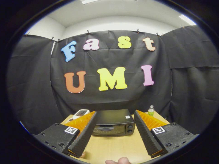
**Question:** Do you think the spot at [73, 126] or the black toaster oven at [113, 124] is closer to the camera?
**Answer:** the spot at [73, 126]

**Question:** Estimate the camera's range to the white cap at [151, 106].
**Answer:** 57.1 centimetres

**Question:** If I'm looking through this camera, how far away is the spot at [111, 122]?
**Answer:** 43.0 centimetres

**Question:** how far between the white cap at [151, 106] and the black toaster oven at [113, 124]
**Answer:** 41.2 centimetres

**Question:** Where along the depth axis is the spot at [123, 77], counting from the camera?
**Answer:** 89.5 centimetres

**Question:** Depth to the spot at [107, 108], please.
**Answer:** 86.1 centimetres

